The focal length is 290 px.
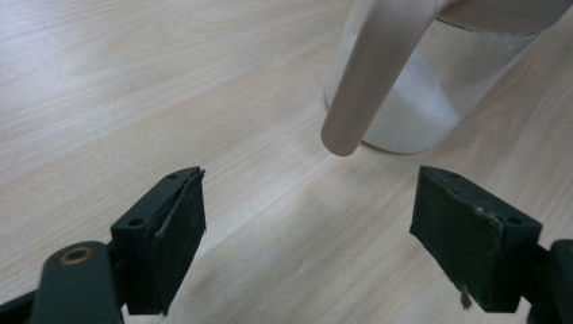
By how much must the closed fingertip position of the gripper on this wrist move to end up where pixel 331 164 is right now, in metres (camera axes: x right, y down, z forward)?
(0.014, -0.005, 0.042)

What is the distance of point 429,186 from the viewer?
8.6 cm

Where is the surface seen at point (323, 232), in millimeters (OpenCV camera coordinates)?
(17, 32, 132)

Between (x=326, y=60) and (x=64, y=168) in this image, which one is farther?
(x=326, y=60)

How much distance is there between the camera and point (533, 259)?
6.1cm

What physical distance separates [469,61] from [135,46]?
7.24 inches

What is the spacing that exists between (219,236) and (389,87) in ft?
0.29

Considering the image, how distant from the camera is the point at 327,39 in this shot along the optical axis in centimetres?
21.8

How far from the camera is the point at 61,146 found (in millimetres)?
137

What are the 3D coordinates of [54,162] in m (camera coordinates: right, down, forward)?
(-0.105, 0.001, 0.132)

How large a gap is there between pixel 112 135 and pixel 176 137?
0.03 metres

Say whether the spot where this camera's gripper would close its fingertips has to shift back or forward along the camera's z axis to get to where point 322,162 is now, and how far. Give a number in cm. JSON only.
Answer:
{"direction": "forward", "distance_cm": 4.2}

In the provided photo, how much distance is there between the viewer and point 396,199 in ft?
0.48

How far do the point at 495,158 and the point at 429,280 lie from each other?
0.09m

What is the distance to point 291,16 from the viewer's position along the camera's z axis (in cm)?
22.9

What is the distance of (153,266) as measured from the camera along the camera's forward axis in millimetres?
63

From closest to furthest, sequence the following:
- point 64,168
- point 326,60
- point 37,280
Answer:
point 37,280
point 64,168
point 326,60

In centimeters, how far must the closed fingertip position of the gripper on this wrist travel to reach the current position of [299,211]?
2.9

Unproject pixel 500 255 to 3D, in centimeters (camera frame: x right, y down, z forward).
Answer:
(4.6, 2.0, 6.2)

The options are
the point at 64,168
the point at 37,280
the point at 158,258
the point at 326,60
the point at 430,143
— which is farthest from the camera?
the point at 326,60

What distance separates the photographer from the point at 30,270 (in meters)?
0.11

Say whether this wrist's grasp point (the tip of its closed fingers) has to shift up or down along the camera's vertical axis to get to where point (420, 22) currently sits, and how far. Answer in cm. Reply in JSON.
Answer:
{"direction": "up", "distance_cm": 4.7}

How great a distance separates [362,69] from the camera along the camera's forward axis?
98 millimetres

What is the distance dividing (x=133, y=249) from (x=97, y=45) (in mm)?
170

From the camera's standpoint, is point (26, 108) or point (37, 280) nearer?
point (37, 280)

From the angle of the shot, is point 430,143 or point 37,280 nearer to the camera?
point 37,280

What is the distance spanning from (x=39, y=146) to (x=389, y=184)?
0.17 meters
